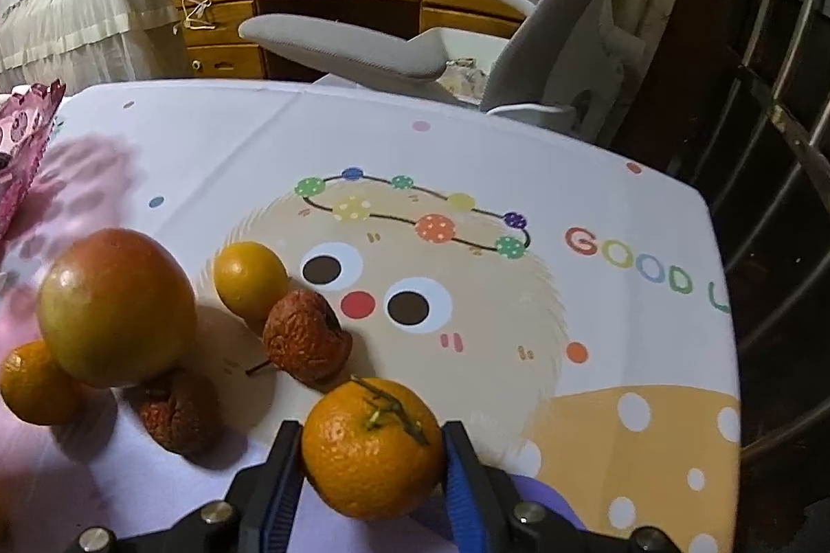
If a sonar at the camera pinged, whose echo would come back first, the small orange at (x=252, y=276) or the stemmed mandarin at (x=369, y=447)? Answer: the stemmed mandarin
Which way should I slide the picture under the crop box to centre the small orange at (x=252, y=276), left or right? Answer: right
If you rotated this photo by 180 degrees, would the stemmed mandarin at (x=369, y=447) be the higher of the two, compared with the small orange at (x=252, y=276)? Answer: yes
